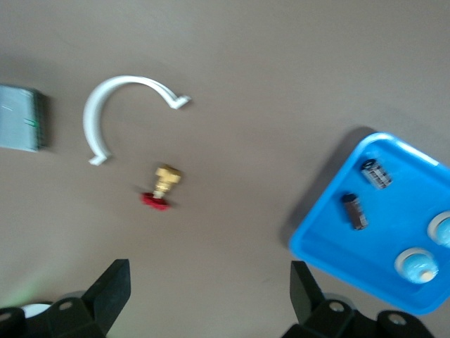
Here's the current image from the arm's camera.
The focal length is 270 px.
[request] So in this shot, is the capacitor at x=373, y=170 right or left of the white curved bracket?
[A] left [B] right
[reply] B
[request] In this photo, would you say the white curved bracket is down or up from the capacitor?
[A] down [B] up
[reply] B
